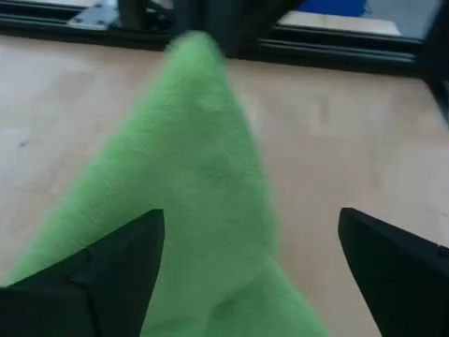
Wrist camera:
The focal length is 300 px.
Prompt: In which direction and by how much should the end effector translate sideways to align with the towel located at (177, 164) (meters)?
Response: Looks like 0.03m left.

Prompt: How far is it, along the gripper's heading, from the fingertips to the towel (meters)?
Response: The towel is 0.02m ahead.

